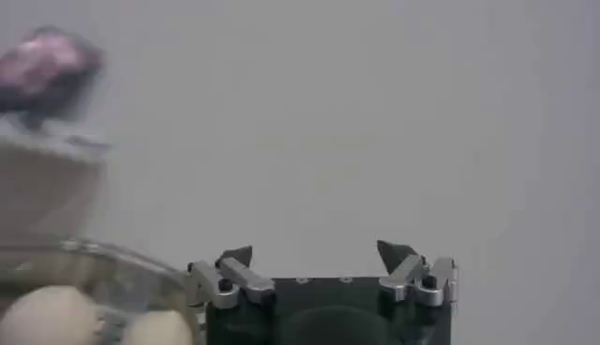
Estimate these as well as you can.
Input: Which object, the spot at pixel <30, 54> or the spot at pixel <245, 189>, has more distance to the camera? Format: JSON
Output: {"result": "spot at pixel <30, 54>"}
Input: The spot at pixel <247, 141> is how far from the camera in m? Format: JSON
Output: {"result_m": 0.631}
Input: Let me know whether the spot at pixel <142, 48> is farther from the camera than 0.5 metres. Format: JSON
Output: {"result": true}
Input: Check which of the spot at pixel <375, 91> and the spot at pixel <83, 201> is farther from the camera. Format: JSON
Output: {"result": "spot at pixel <83, 201>"}
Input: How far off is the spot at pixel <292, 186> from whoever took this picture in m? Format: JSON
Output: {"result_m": 0.571}
